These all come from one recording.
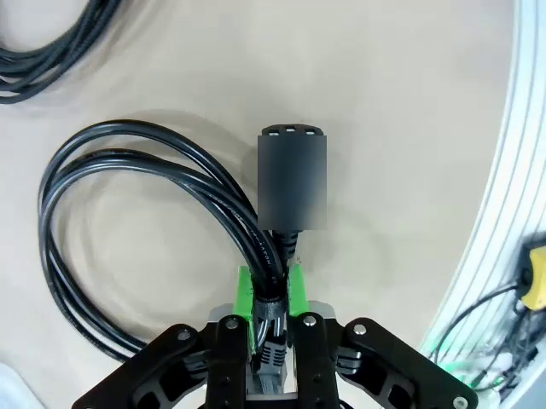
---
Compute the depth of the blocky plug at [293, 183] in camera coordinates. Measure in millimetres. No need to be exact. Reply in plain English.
I'd estimate 114 millimeters.

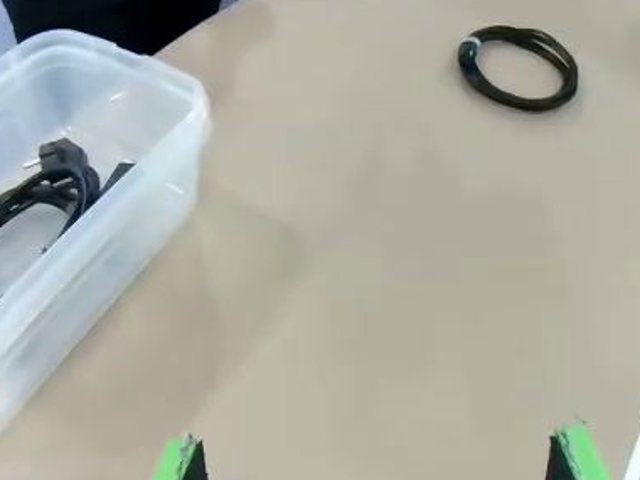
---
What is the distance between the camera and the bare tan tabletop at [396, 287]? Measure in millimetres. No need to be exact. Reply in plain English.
The bare tan tabletop at [396, 287] sits about 477 millimeters away.

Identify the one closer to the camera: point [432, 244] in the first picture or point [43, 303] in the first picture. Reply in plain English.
Point [432, 244] in the first picture, by the look of it.

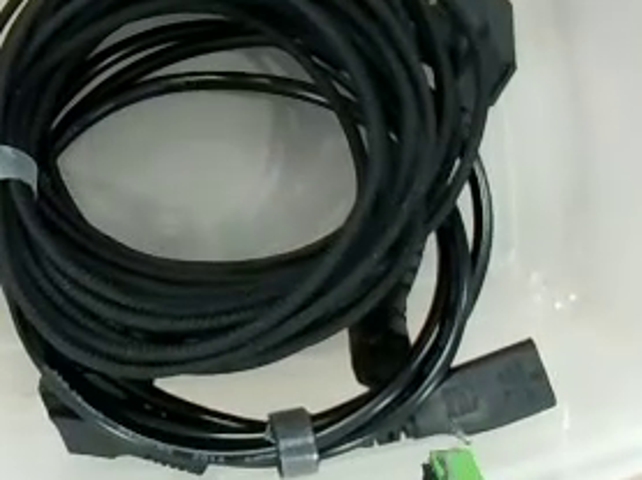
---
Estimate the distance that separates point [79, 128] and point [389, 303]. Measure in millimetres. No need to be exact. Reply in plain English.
It comes to 117 millimeters.

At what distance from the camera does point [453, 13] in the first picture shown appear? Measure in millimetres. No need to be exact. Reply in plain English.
Somewhere near 106 millimeters.

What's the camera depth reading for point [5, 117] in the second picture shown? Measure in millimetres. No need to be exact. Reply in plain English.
About 484 millimeters from the camera.

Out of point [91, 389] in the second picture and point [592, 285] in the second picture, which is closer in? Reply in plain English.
That would be point [91, 389] in the second picture.

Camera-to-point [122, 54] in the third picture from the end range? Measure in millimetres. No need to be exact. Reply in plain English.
Somewhere near 119 millimeters.

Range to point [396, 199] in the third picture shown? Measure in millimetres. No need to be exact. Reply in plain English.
Depth: 252 millimeters.

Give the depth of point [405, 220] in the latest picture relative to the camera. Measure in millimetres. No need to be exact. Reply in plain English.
I'd say 251 millimeters.

